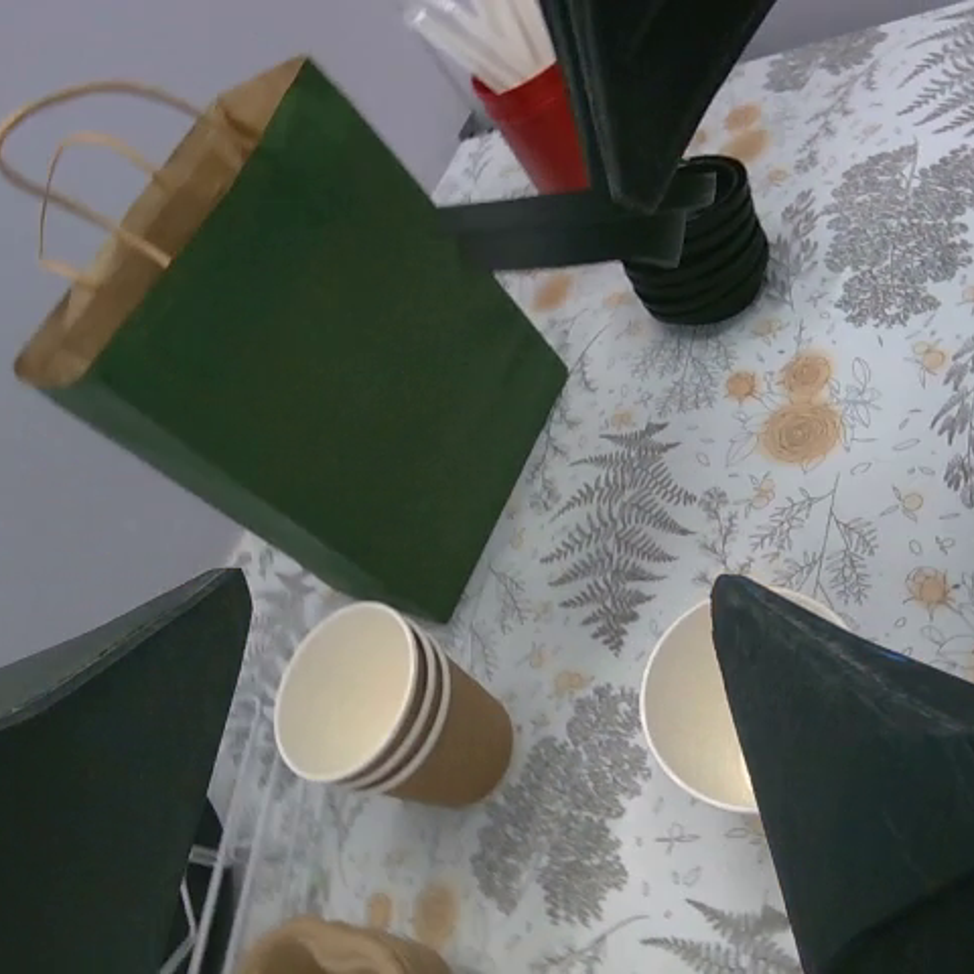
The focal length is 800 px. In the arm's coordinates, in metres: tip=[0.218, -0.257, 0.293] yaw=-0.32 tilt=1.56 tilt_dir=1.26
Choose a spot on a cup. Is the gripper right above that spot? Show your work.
Cup: at (688, 725)
Spot straight below the gripper: (838, 886)
Error right in the picture ≈ -0.033 m
Error up in the picture ≈ 0.056 m
Picture right, in the arm's axes = (cos(yaw), sin(yaw)) = (cos(-0.32), sin(-0.32)) = (0.949, -0.315)
Picture up, in the arm's axes = (-sin(yaw), cos(yaw)) = (0.315, 0.949)
Move = error right × picture right + error up × picture up = -0.033 × (0.949, -0.315) + 0.056 × (0.315, 0.949) = (-0.014, 0.064) m
New position = tip + move = (0.218, -0.257) + (-0.014, 0.064) = (0.204, -0.193) m
Length of the move = √((-0.014)² + 0.064²) = 0.066 m
Lined up (within 0.02 m)? 0.066 ≥ 0.02, so no
